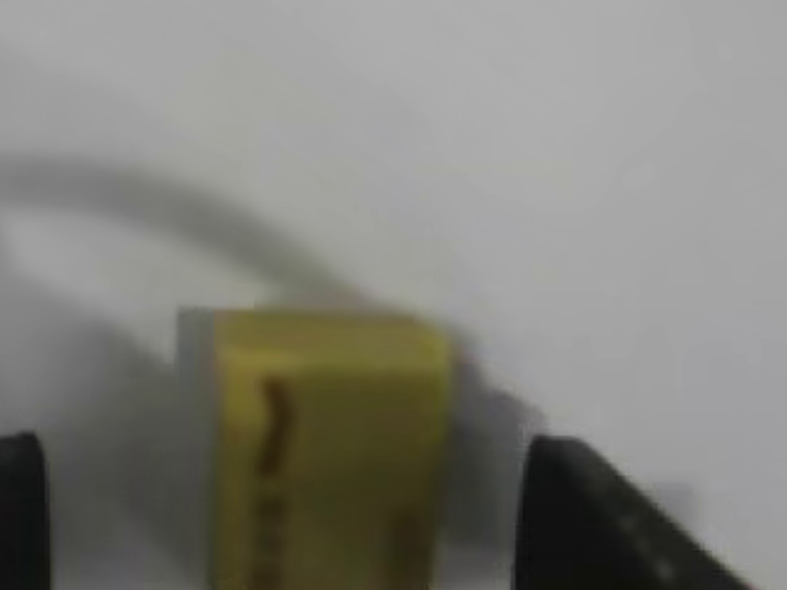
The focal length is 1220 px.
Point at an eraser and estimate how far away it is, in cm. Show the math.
Pixel: (322, 484)
Opposite edges: (216, 491), (442, 497)
Size in pixels = sqrt((442 - 216)^2 + (497 - 491)^2) = 226 px
Physical size: about 2.1 cm
Depth = focal length * physical size / size in pixels = 1220 * 2.1 / 226 = 11.3 cm
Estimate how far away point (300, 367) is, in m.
0.109
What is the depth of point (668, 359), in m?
0.119
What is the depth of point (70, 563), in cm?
12.4
